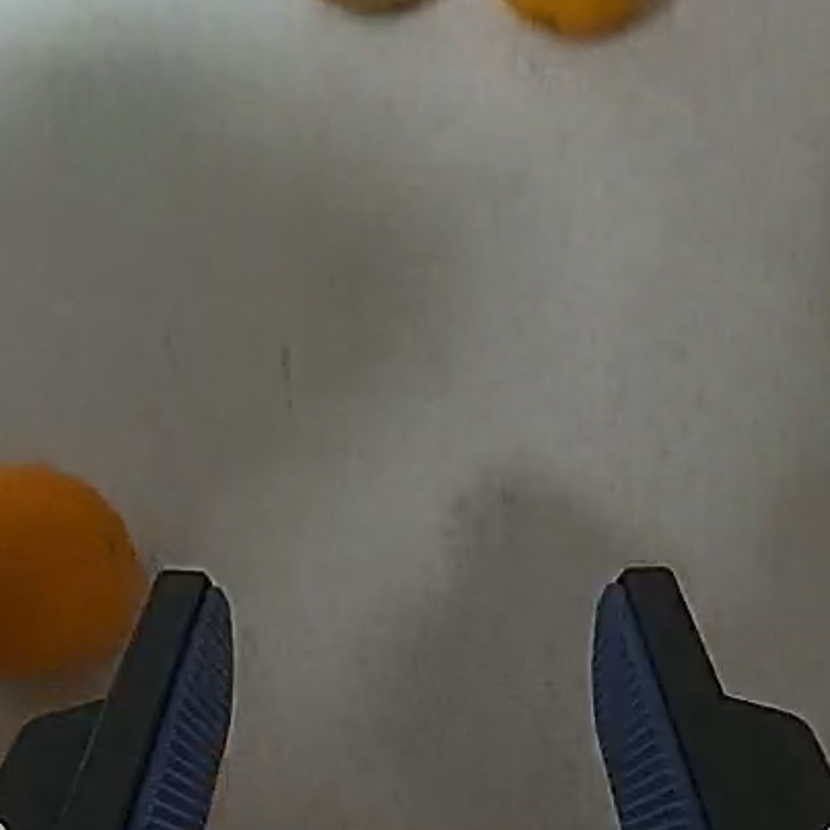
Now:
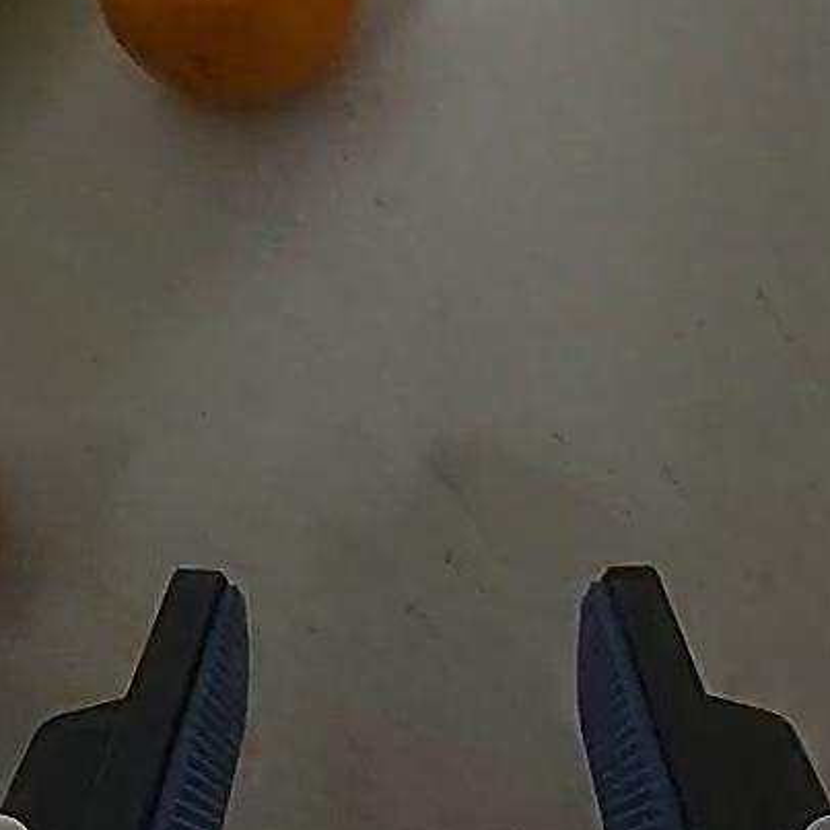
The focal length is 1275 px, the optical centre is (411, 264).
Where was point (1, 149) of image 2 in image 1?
out of view
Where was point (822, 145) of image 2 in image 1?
out of view
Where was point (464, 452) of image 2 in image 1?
out of view
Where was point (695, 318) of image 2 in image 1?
out of view
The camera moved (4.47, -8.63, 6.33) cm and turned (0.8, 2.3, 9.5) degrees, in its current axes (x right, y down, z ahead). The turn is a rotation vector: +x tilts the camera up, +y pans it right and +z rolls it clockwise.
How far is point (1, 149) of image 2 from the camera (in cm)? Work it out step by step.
In image 1: out of view, so can't triangulate
Depth by eye ≈ 21.2 cm
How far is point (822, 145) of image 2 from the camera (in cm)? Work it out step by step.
In image 1: out of view, so can't triangulate
Depth by eye ≈ 19.9 cm
